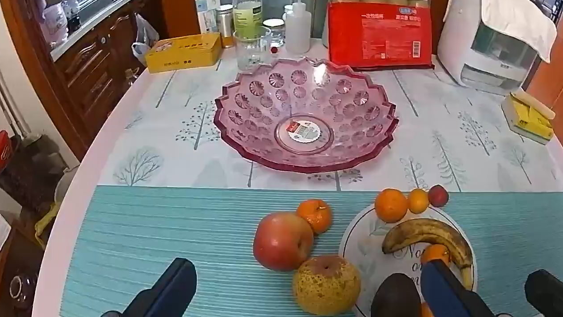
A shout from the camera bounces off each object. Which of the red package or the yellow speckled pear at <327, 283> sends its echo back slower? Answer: the red package
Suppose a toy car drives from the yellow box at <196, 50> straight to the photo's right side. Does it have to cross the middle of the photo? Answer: yes
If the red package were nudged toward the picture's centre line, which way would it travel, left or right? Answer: left
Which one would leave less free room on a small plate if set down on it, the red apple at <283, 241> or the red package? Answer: the red package
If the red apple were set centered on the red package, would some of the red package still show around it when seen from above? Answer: yes
